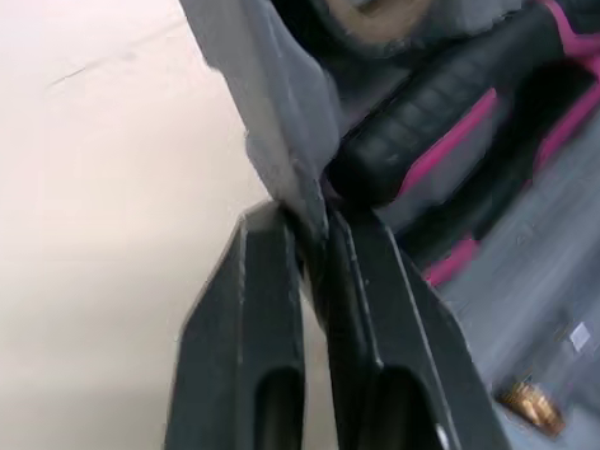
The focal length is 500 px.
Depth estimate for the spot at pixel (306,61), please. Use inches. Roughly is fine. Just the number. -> 3
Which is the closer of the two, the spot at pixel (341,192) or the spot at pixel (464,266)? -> spot at pixel (341,192)
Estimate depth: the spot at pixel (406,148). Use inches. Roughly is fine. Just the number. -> 3
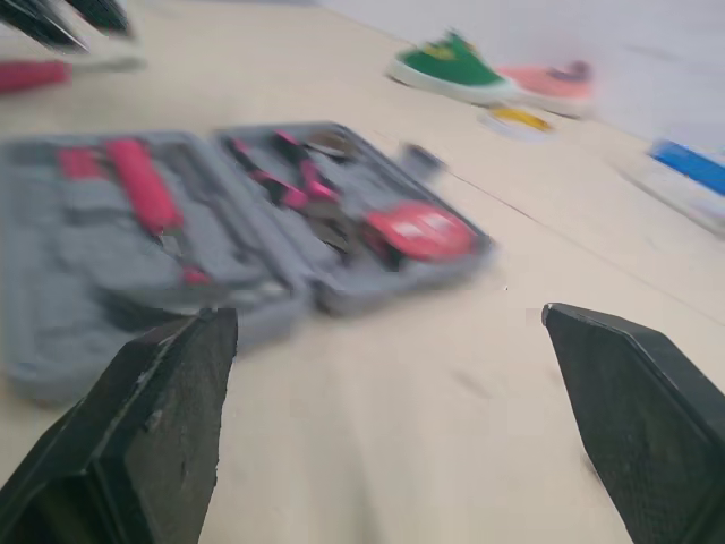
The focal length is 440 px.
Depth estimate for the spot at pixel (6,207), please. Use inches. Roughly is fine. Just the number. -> 9
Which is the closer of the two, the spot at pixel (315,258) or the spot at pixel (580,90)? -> spot at pixel (315,258)
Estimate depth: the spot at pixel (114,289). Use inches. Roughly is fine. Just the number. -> 7
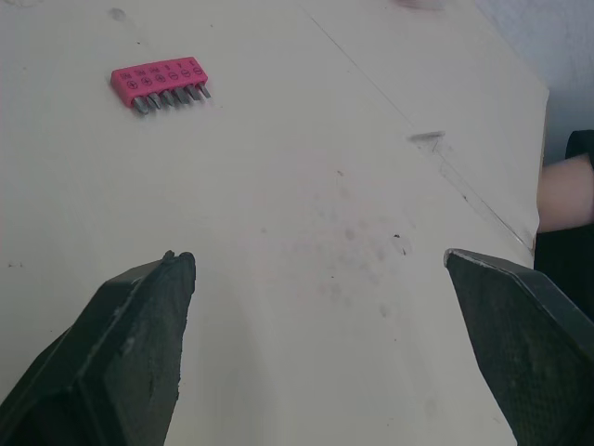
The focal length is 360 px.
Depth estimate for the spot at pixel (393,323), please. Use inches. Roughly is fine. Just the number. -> 7
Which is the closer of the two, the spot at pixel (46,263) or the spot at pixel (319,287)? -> spot at pixel (46,263)
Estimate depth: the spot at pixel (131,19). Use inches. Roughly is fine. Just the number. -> 7
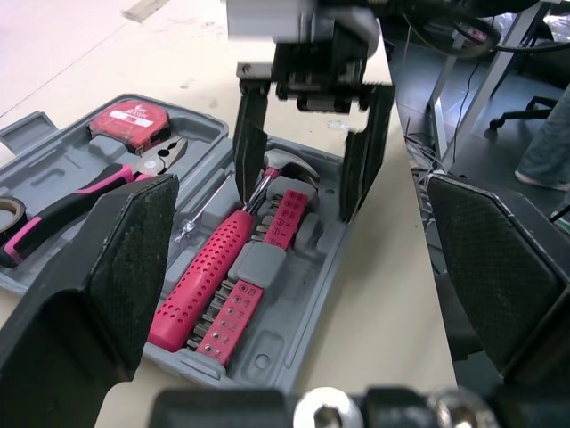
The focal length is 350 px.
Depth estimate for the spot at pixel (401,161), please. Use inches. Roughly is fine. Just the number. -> 13
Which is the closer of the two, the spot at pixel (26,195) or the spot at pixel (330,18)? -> spot at pixel (330,18)
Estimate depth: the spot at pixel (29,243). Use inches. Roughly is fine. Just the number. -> 8
